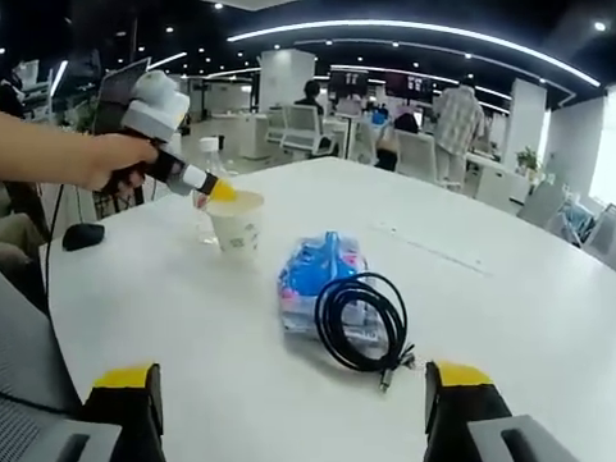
Input: Give me the depth of the surface at (249, 238). Round it.
Output: 40 cm from the camera.
Input: Next, the distance between the surface at (363, 145) and the surface at (432, 320). Round it.
Output: My estimate is 283 cm.
Input: Farther one, the surface at (363, 145) or the surface at (76, 158)?
Output: The farther one is the surface at (363, 145).
Input: What is the depth value of the surface at (445, 42)? Round it.
Output: 370 cm from the camera.
Input: From where this photo was taken, how far away is the surface at (432, 320)? Round it.
Output: 32 cm.
Input: Quick one: depth of the surface at (242, 77)? Round it.
Output: I'd estimate 531 cm.
Input: How much distance separates the camera from the surface at (366, 384)? Round it.
Output: Close to 23 cm.
